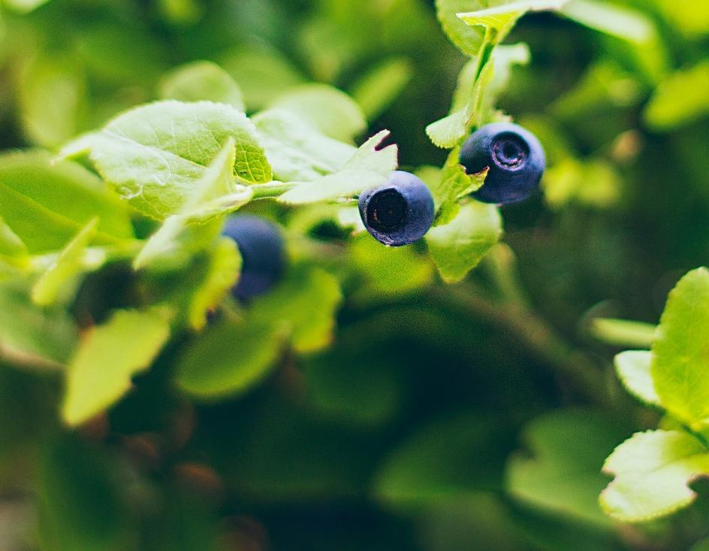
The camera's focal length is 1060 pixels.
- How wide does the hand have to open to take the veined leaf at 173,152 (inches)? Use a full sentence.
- To grasp the veined leaf at 173,152, the gripper must open about 0.4 inches.
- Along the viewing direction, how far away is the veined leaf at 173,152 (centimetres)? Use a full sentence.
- From the lens, the veined leaf at 173,152 is about 9.8 centimetres away.
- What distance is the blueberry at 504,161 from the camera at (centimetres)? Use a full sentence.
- The estimated depth of the blueberry at 504,161 from the camera is 9.9 centimetres.
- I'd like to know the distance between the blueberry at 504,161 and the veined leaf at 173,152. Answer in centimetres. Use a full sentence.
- distance from the blueberry at 504,161 to the veined leaf at 173,152 is roughly 3.1 centimetres
